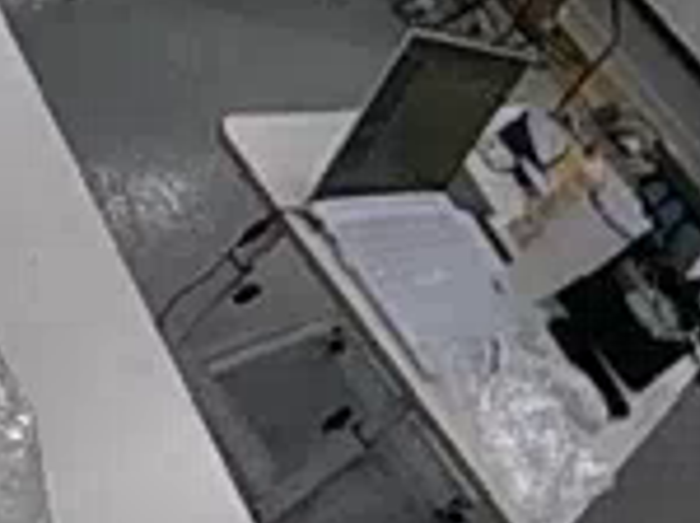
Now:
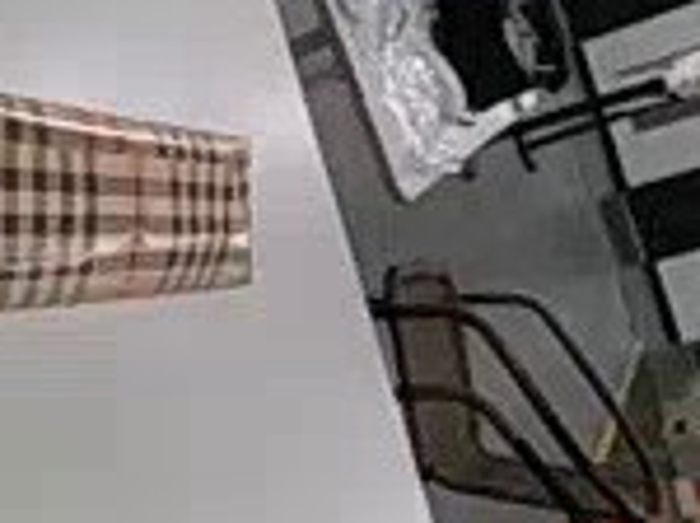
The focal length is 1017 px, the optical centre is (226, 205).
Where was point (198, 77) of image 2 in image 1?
out of view
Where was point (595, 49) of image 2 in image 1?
out of view
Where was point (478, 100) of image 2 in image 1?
[631, 382]
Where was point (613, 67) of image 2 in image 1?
out of view
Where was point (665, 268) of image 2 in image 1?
out of view
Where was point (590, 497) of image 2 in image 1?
out of view
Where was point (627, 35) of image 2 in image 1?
out of view
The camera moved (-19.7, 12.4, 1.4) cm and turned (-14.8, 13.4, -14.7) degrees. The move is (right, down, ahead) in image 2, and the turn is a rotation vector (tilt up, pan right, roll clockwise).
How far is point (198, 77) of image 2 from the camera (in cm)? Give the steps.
Same point in image 1: out of view, so can't triangulate
Depth by eye ≈ 51.4 cm
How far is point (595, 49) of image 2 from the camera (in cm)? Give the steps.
Same point in image 1: out of view, so can't triangulate
Depth by eye ≈ 965.7 cm
